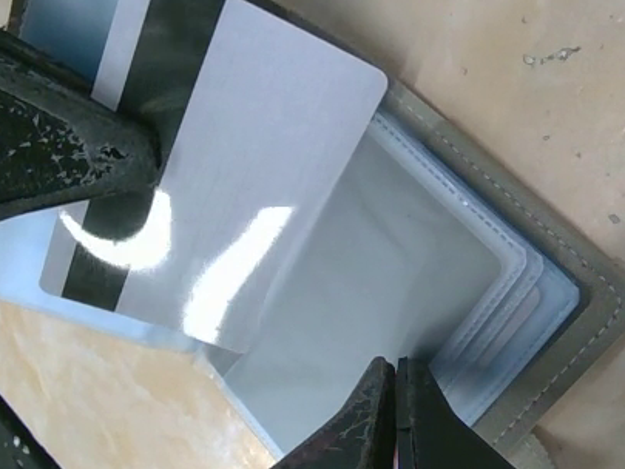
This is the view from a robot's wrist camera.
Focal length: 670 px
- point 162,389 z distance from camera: 0.228 meters
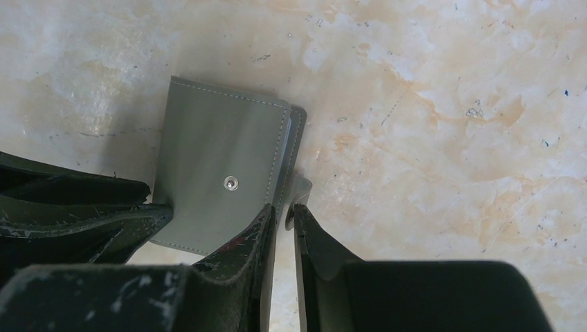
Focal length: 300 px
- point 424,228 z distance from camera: 0.210 meters
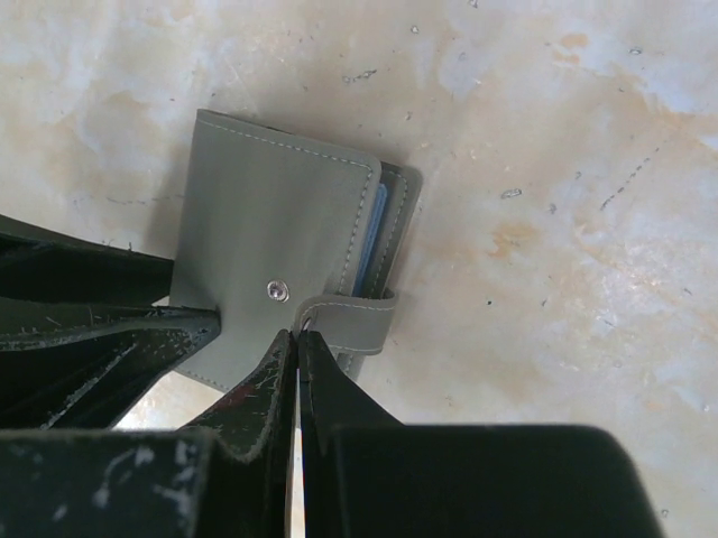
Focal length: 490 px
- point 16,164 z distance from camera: 0.209 meters
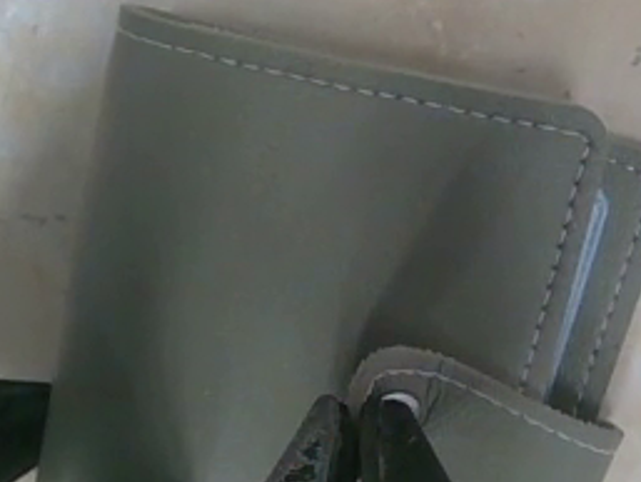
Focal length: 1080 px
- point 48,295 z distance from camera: 0.177 meters
